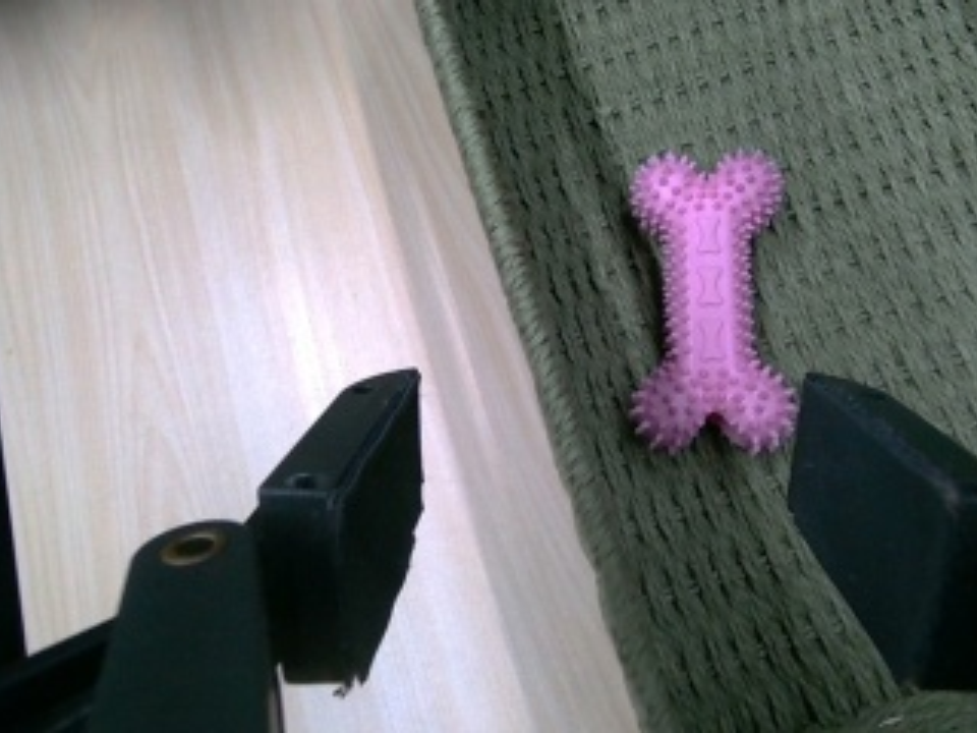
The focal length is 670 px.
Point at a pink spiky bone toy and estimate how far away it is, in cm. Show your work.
Pixel: (712, 306)
Opposite edges: (712, 169), (712, 419)
Span in the image = 419 − 169 = 250 px
Real span ≈ 9.8 cm
Distance from the camera = focal length × real span ÷ span in the image = 670 × 9.8 ÷ 250 = 26.3 cm
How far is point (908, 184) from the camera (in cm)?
28.1
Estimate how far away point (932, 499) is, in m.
0.070
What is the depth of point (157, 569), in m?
0.063
